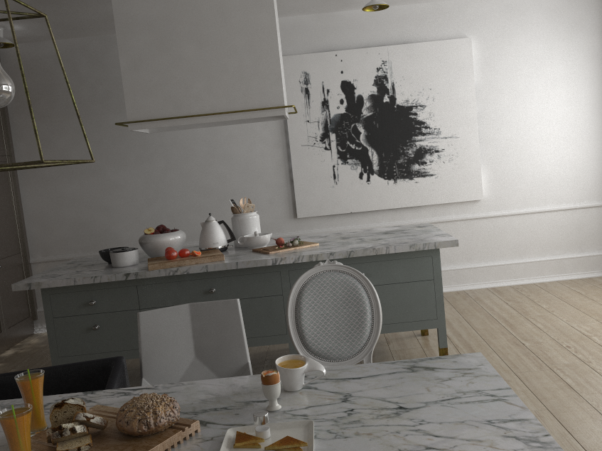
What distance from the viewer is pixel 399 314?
11.2 ft

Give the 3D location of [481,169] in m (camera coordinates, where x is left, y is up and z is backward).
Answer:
(-1.50, 0.47, -5.17)

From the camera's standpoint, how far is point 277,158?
5205mm

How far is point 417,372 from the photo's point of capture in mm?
1801

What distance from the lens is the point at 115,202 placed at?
528cm

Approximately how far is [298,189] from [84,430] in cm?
382

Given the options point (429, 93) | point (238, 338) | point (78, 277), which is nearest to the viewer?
point (238, 338)

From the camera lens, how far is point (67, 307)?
137 inches

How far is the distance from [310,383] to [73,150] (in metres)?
4.07

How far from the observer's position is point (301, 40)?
16.7 ft

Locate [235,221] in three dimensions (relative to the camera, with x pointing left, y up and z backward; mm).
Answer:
(398, 22, -3866)

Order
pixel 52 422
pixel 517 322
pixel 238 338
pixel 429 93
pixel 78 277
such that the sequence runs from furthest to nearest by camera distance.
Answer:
pixel 429 93 → pixel 517 322 → pixel 78 277 → pixel 238 338 → pixel 52 422

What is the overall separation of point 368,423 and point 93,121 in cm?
436

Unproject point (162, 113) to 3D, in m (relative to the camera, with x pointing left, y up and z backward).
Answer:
(0.79, 0.64, -3.61)

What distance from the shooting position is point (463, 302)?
4.85m

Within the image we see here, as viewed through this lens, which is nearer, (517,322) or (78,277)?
(78,277)

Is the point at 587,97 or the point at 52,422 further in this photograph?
the point at 587,97

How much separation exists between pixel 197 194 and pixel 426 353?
243 centimetres

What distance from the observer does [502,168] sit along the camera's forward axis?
517cm

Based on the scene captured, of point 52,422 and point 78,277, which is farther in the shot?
point 78,277

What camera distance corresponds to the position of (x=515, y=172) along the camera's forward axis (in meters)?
5.17

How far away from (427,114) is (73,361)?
323 centimetres

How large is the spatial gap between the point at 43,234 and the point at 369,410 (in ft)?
14.5
